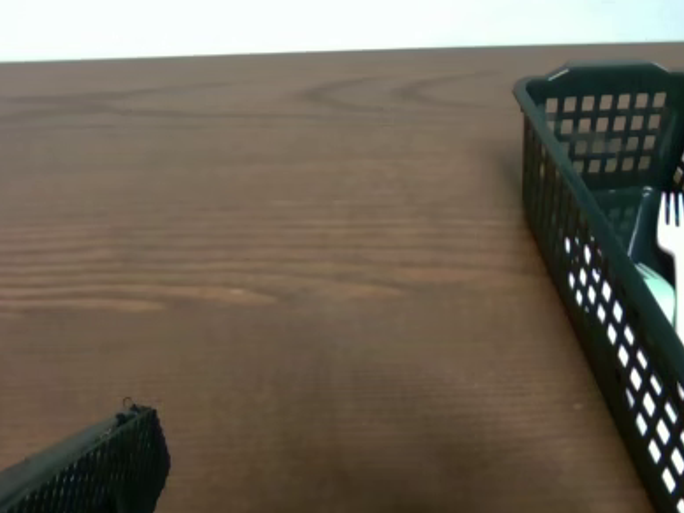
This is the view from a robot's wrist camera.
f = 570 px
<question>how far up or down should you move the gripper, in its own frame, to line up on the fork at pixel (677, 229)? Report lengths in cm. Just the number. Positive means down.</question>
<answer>+7.9</answer>
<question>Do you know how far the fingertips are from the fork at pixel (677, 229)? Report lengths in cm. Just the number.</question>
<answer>30.5</answer>
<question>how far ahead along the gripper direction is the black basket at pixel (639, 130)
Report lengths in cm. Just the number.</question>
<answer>29.8</answer>
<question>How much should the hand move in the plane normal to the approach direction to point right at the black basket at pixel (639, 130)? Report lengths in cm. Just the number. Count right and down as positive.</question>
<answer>(+14.3, +3.0)</answer>
